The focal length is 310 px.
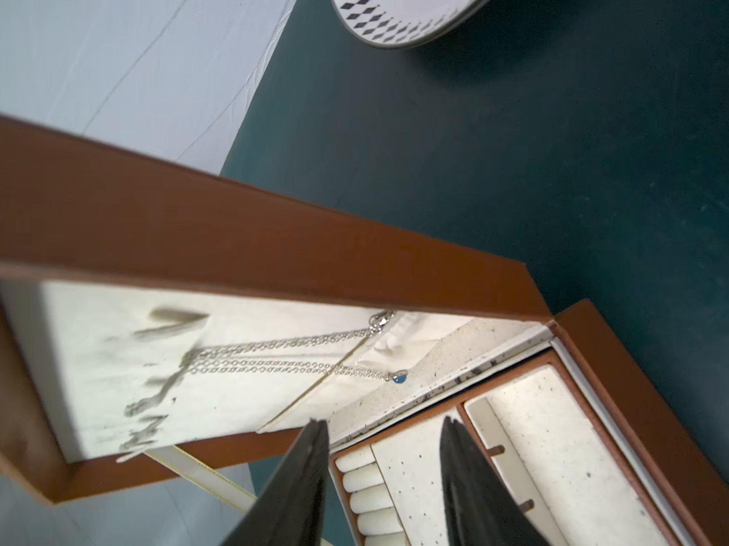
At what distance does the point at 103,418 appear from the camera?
150 millimetres

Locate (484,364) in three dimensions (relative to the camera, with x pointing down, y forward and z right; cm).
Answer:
(4.3, 15.5, 6.2)

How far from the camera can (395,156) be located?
0.263 meters

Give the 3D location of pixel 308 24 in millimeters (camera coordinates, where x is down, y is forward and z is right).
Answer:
(-261, 340, -62)

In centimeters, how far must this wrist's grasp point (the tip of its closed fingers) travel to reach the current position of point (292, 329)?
4.9

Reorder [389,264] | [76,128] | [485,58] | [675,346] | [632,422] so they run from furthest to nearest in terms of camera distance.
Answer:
[76,128] > [485,58] > [675,346] > [632,422] > [389,264]

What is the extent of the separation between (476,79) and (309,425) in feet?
0.725

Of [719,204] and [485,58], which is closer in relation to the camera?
[719,204]

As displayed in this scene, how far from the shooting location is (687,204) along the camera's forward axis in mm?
135

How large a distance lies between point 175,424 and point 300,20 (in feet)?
1.296

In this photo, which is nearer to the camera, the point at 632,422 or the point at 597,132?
the point at 632,422

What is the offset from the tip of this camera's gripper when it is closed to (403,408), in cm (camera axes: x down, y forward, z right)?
(3.3, 10.3, 2.1)

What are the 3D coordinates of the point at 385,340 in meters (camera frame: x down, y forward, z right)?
(0.030, 0.149, 0.011)

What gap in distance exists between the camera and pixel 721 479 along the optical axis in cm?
13.3

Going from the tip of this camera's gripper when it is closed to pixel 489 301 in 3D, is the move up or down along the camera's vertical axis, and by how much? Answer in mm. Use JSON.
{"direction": "up", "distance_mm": 39}

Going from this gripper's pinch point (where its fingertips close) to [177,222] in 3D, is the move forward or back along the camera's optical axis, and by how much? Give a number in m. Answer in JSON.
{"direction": "back", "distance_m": 0.037}

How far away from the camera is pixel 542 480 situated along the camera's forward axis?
0.469ft

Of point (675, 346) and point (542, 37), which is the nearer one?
point (675, 346)

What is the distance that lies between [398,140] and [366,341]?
0.179 metres

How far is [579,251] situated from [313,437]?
0.168 metres

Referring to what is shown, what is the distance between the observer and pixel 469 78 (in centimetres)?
20.7

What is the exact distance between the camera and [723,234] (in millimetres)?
127

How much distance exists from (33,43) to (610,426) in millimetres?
563

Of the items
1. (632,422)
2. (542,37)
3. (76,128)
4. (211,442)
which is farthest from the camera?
(76,128)

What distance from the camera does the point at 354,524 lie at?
0.797ft

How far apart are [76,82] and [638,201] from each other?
56.2cm

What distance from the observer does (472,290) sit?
10.6 centimetres
